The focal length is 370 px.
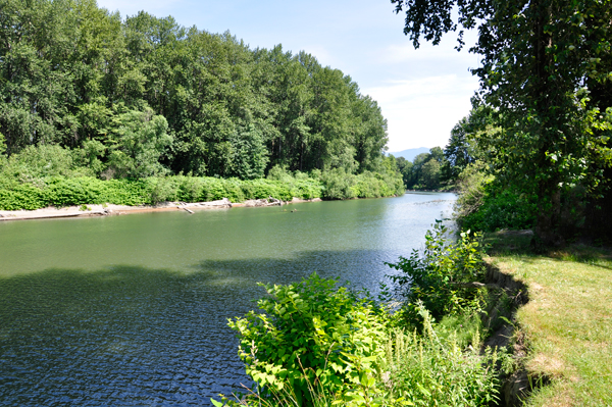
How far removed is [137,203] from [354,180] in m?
33.4

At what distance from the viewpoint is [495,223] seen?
12.4 metres

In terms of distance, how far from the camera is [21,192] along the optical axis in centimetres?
2800

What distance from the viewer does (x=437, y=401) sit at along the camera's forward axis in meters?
3.38

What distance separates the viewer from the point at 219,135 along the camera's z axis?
44.6m

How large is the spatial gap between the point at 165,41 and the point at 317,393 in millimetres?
49221

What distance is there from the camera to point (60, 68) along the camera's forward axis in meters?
36.8

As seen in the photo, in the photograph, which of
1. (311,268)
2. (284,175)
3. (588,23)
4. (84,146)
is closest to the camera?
(588,23)

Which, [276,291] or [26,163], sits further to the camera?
[26,163]

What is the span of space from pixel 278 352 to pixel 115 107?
137 feet

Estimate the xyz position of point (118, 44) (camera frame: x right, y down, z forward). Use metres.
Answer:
(-19.80, -16.83, 39.12)

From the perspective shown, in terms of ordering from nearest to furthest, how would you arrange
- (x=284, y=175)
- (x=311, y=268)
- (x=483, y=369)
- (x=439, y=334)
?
(x=483, y=369)
(x=439, y=334)
(x=311, y=268)
(x=284, y=175)

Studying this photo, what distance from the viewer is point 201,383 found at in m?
5.81

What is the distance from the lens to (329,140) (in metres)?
58.4

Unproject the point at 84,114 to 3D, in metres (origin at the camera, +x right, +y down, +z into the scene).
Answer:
(-22.53, -9.01, 37.56)

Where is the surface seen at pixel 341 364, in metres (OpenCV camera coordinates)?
(0.34, 1.55, 3.55)

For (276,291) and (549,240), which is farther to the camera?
(549,240)

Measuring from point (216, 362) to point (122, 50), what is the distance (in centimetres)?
4159

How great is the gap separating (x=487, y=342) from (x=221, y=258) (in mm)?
11090

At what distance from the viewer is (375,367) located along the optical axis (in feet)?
13.6

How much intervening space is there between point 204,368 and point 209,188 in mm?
35599

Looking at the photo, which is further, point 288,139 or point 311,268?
point 288,139

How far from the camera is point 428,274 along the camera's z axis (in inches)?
268
